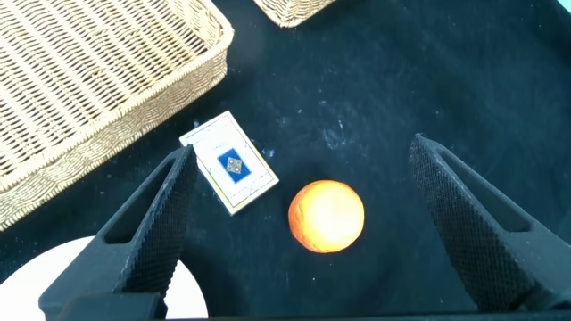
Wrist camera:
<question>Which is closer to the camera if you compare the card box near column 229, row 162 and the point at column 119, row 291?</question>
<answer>point at column 119, row 291</answer>
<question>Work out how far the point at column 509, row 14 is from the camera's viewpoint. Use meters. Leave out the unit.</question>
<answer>0.512</answer>
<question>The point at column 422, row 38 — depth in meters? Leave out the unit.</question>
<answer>0.442</answer>
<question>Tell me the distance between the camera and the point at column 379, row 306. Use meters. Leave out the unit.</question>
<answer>0.308</answer>
